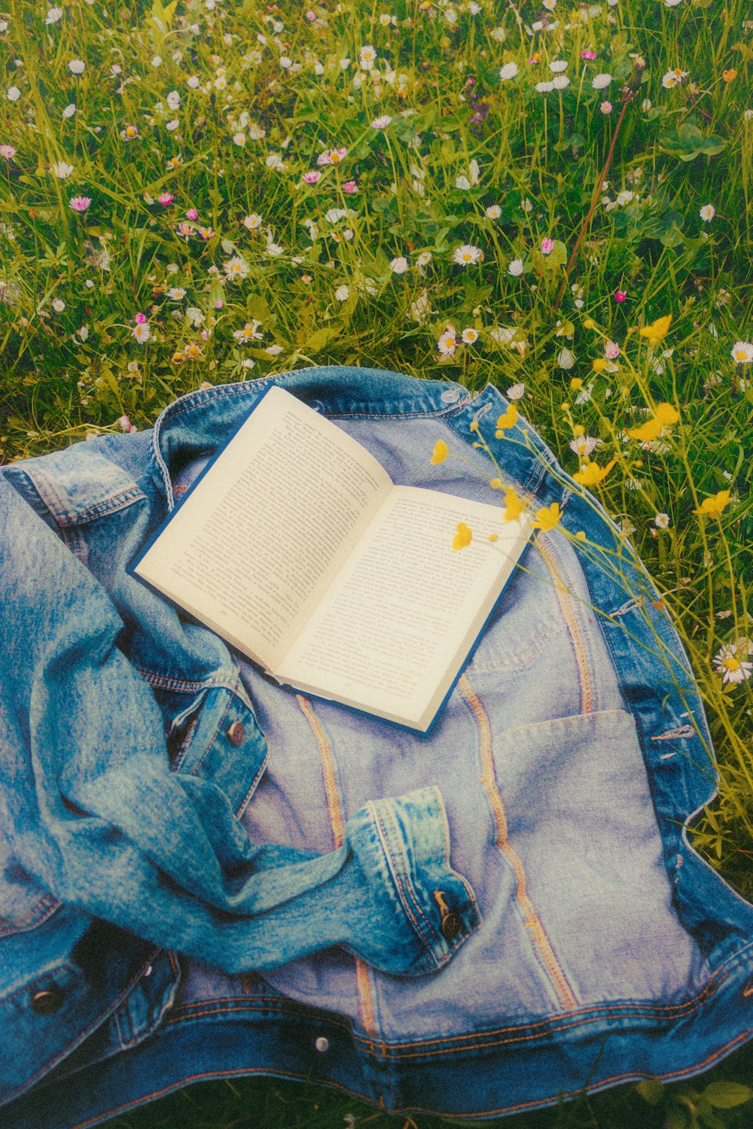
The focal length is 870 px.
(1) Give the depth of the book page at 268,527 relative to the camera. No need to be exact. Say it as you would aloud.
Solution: Six hundred seventy-seven millimetres
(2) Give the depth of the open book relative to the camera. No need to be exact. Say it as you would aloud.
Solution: Six hundred ninety-seven millimetres
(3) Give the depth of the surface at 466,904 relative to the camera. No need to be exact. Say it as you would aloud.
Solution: Five hundred sixty-three millimetres
